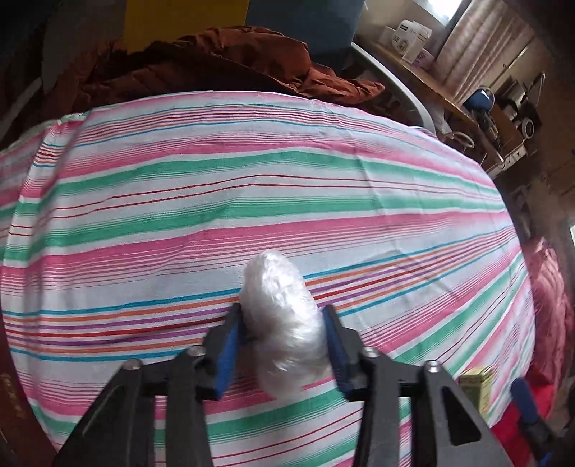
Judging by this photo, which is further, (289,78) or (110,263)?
(289,78)

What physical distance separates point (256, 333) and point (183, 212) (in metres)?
0.09

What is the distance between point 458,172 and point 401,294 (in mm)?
314

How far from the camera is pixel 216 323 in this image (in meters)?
0.12

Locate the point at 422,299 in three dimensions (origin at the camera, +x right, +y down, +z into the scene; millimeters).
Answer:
(124, 43, 165)

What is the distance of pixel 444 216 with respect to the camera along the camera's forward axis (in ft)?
0.72

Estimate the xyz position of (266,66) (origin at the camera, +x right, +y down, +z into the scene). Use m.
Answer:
(-0.025, -0.284, 0.252)

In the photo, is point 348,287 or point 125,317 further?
point 348,287

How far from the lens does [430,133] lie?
1.260ft

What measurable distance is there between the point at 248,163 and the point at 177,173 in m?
0.06

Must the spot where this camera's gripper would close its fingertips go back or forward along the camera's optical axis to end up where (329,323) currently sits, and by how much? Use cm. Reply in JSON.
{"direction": "back", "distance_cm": 3.0}

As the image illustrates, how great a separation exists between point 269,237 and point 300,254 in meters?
0.02

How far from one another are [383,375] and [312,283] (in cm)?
8.6

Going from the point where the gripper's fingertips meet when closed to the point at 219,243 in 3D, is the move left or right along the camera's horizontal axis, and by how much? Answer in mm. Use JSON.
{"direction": "left", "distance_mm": 39}

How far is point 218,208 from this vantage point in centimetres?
14.4

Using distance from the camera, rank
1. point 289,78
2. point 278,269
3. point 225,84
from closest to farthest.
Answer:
point 278,269, point 225,84, point 289,78

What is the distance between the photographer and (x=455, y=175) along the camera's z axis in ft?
0.91

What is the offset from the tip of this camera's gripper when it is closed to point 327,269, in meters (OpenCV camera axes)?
(0.031, -0.022, 0.020)

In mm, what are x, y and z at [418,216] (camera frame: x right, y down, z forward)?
(145, -37, 201)

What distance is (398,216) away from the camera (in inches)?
7.51

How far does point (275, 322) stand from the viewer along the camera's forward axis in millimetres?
95

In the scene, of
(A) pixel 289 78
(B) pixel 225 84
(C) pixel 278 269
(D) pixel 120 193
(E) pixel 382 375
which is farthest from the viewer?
(A) pixel 289 78

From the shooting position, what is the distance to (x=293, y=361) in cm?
9.2

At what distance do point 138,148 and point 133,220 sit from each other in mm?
72

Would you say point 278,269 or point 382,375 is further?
point 278,269

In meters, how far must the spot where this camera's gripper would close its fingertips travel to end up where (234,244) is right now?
0.05

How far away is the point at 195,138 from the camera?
161 millimetres
